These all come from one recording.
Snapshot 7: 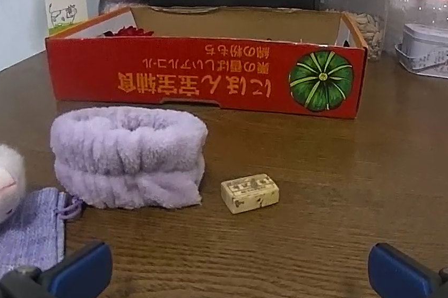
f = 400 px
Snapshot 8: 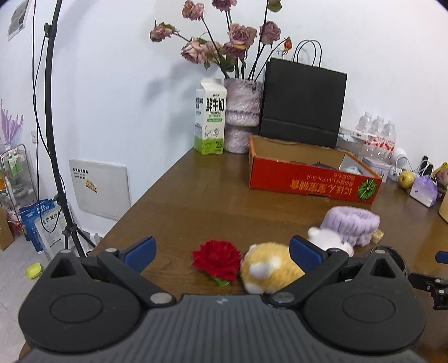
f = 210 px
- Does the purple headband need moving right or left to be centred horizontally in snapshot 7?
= right
